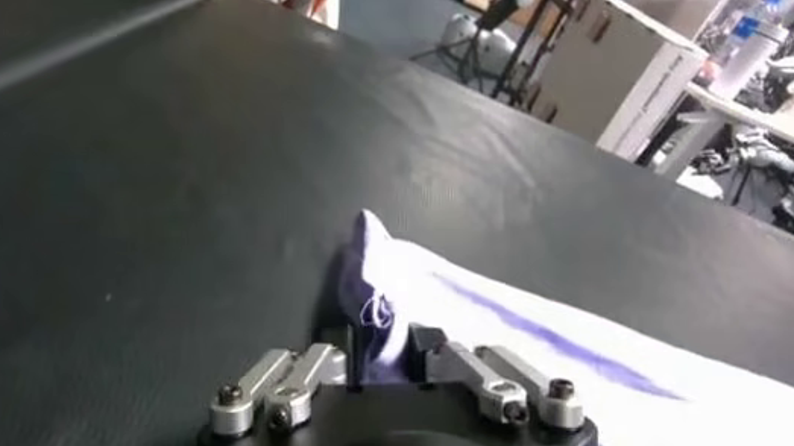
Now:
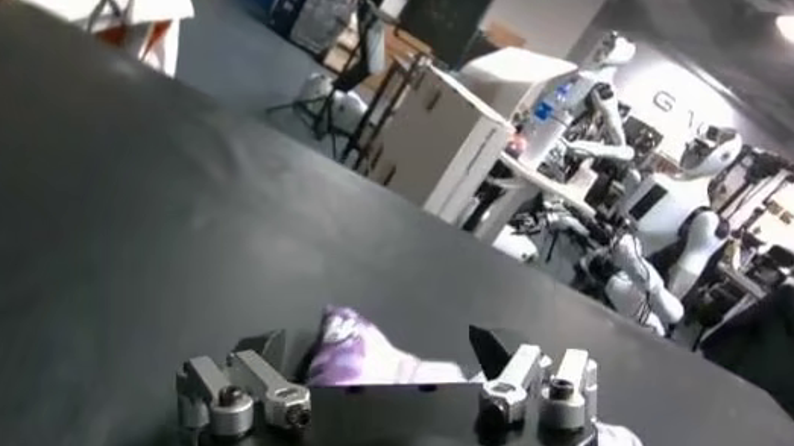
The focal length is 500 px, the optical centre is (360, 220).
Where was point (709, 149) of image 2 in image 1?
out of view
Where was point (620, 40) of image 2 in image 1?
out of view
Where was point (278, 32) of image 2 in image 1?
out of view
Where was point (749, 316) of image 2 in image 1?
out of view
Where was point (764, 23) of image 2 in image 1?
out of view
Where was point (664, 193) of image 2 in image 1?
out of view
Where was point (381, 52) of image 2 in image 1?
out of view
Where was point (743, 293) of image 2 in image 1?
out of view
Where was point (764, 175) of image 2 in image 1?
out of view
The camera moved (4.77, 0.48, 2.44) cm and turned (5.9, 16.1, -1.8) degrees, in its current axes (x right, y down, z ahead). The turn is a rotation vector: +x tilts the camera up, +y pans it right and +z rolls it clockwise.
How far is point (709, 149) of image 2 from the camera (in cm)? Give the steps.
In image 1: out of view, so can't triangulate
Depth ≈ 190.0 cm
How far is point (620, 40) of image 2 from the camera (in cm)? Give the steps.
In image 1: out of view, so can't triangulate
Depth ≈ 281.9 cm
